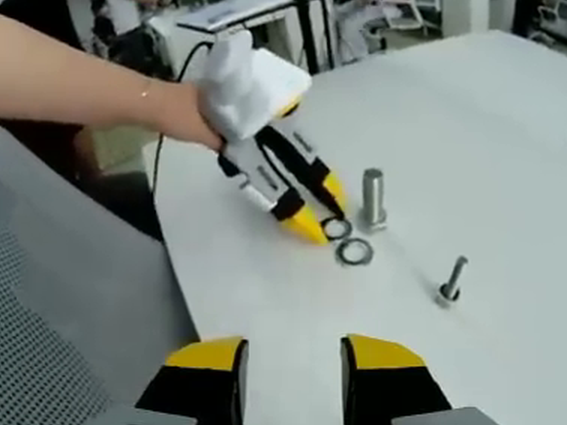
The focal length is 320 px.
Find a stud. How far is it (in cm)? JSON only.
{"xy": [374, 198], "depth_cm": 28.7}
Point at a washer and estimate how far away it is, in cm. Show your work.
Location: (354, 253)
Edges: (335, 251), (372, 251)
Size in the image = 372 - 335 = 37 px
Real size ≈ 3.7 cm
Depth = focal length × real size / size in the image = 320 × 3.7 / 37 = 32.0 cm
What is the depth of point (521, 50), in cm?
68.4
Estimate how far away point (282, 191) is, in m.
0.285
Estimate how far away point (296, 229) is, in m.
0.298
